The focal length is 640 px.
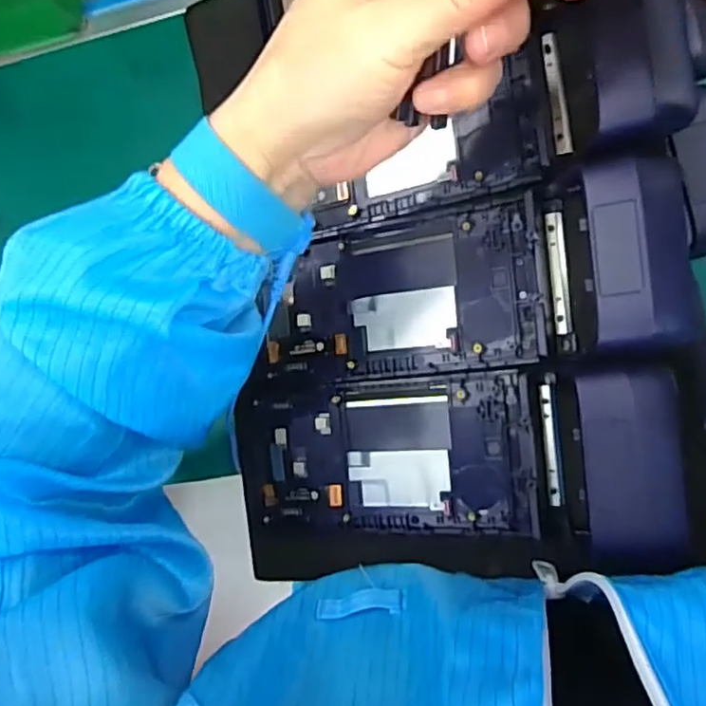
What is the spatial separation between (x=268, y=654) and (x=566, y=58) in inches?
11.82

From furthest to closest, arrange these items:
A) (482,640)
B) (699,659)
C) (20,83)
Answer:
(20,83), (482,640), (699,659)

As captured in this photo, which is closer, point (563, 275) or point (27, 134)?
point (563, 275)

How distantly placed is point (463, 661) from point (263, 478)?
180 mm

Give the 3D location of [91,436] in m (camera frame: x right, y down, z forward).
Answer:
(-0.108, 0.035, 0.266)

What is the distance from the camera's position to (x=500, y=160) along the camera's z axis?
312 mm

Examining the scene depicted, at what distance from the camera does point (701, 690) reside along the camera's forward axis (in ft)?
0.604

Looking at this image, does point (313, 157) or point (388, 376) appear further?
point (388, 376)

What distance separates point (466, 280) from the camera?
1.050 ft

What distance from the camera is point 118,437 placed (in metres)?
0.275

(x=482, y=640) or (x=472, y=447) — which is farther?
(x=472, y=447)

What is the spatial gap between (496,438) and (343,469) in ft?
0.282

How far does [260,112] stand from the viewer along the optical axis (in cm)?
23.4

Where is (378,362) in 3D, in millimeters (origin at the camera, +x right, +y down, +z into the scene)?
(13, 5, 338)

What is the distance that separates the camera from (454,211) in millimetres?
322

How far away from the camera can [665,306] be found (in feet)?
0.817

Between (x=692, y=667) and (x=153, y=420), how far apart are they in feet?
0.705

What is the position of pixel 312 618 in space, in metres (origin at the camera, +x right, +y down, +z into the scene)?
(-0.018, 0.117, 0.280)

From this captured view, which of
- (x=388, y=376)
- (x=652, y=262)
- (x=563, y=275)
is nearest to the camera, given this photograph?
(x=652, y=262)

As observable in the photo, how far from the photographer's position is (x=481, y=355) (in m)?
0.314

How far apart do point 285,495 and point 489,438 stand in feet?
0.399

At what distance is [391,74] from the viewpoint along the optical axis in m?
0.221

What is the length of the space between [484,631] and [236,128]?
20.4cm
